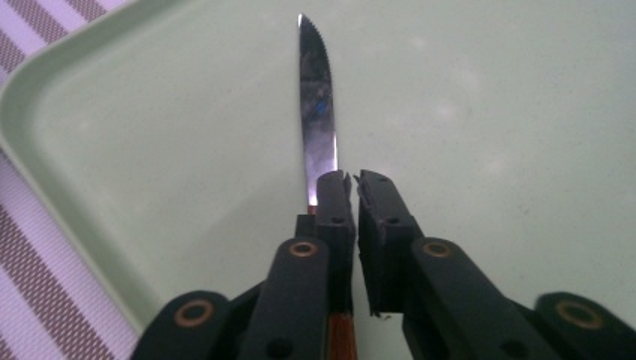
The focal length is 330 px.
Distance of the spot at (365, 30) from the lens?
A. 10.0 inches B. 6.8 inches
B. 6.8 inches
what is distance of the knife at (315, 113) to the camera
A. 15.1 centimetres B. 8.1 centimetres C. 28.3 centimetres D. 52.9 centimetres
A. 15.1 centimetres
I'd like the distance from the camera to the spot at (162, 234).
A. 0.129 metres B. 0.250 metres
A. 0.129 metres
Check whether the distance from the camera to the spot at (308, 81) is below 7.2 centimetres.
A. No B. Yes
A. No
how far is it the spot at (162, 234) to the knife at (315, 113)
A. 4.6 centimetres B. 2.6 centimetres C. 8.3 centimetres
C. 8.3 centimetres
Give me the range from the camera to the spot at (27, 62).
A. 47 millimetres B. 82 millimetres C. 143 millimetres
C. 143 millimetres
